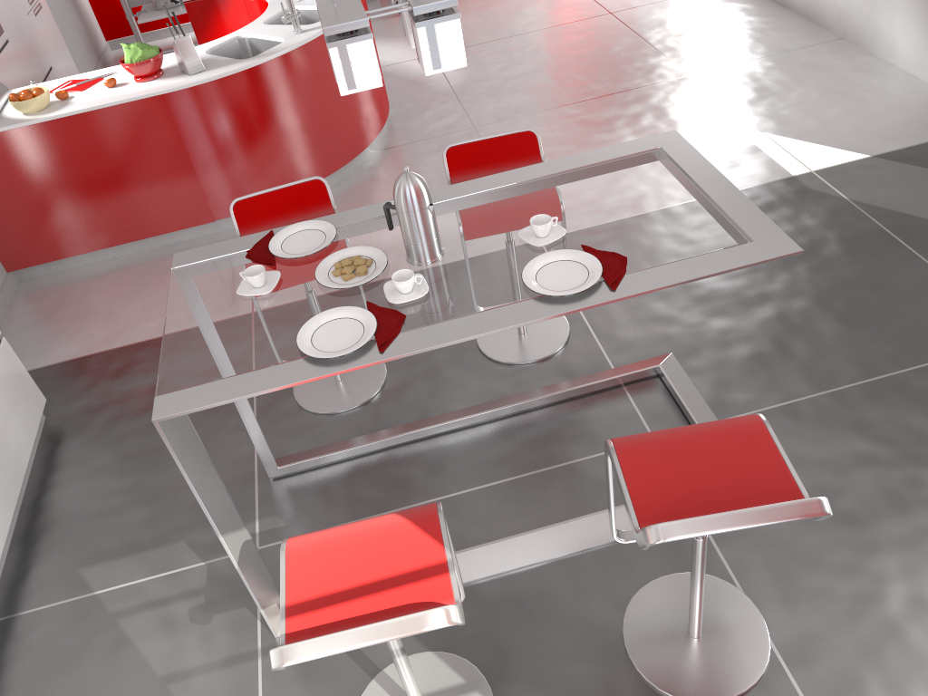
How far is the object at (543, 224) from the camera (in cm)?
229.7
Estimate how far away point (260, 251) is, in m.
2.487
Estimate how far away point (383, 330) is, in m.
2.103
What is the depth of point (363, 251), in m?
2.323
